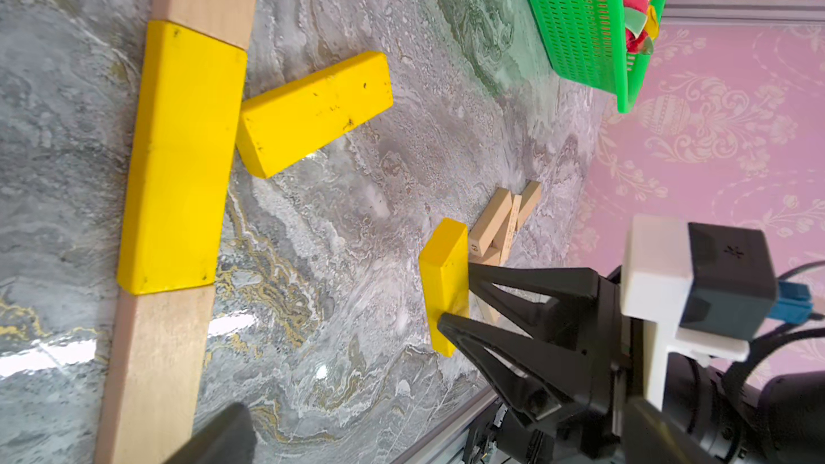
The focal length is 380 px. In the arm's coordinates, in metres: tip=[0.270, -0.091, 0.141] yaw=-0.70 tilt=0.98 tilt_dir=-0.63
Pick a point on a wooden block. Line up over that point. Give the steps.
Wooden block: pixel (161, 323)
Going straight down, the gripper lands at: (202, 267)
Gap right in the picture ≈ -0.018 m
Gap up in the picture ≈ -0.014 m
Picture right, in the arm's axes = (cos(yaw), sin(yaw)) = (cos(-0.70), sin(-0.70)) = (0.765, -0.644)
Picture up, in the arm's axes = (-sin(yaw), cos(yaw)) = (0.644, 0.765)
Move = gap right × picture right + gap up × picture up = -0.018 × (0.765, -0.644) + (-0.014) × (0.644, 0.765) = (-0.023, 0.001) m
Target = tip + move = (0.270, -0.091) + (-0.023, 0.001) = (0.247, -0.090) m
Distance to move = √((-0.023)² + 0.001²) = 0.023 m
Lined up already (within 0.02 m)? 0.023 ≥ 0.02, so no
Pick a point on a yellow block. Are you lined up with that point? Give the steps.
Yellow block: pixel (293, 119)
Going straight down, the gripper lands at: (202, 267)
Gap right in the picture ≈ 0.052 m
Gap up in the picture ≈ 0.047 m
Picture right, in the arm's axes = (cos(yaw), sin(yaw)) = (cos(-0.70), sin(-0.70)) = (0.765, -0.644)
Picture up, in the arm's axes = (-sin(yaw), cos(yaw)) = (0.644, 0.765)
Move = gap right × picture right + gap up × picture up = 0.052 × (0.765, -0.644) + 0.047 × (0.644, 0.765) = (0.070, 0.002) m
Target = tip + move = (0.270, -0.091) + (0.070, 0.002) = (0.340, -0.089) m
Distance to move = √(0.070² + 0.002²) = 0.070 m
Lined up (within 0.02 m)? 0.070 ≥ 0.02, so no
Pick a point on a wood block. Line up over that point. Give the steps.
Wood block: pixel (445, 266)
Going straight down, the gripper lands at: (202, 267)
Gap right in the picture ≈ 0.083 m
Gap up in the picture ≈ -0.021 m
Picture right, in the arm's axes = (cos(yaw), sin(yaw)) = (cos(-0.70), sin(-0.70)) = (0.765, -0.644)
Picture up, in the arm's axes = (-sin(yaw), cos(yaw)) = (0.644, 0.765)
Move = gap right × picture right + gap up × picture up = 0.083 × (0.765, -0.644) + (-0.021) × (0.644, 0.765) = (0.050, -0.070) m
Target = tip + move = (0.270, -0.091) + (0.050, -0.070) = (0.320, -0.161) m
Distance to move = √(0.050² + (-0.070)²) = 0.086 m
Lined up already (within 0.02 m)? 0.086 ≥ 0.02, so no
